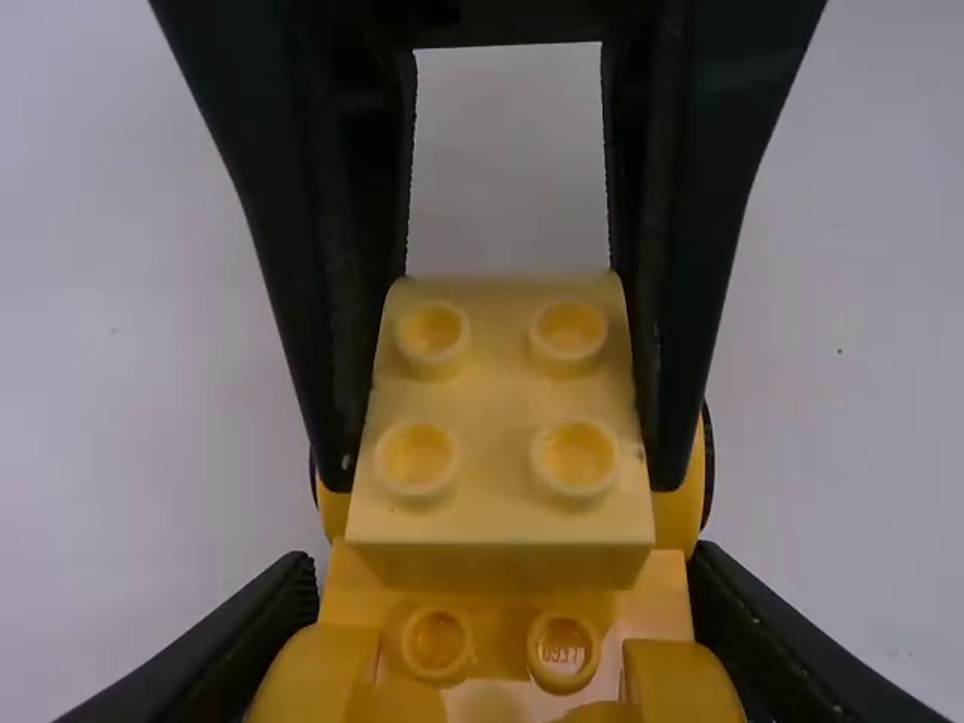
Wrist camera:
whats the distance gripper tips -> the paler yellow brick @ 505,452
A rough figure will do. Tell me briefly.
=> Around 3 centimetres, I'd say.
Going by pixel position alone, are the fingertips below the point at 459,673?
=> No.
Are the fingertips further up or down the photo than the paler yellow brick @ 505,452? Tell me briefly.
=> In the photo, the fingertips appear further down.
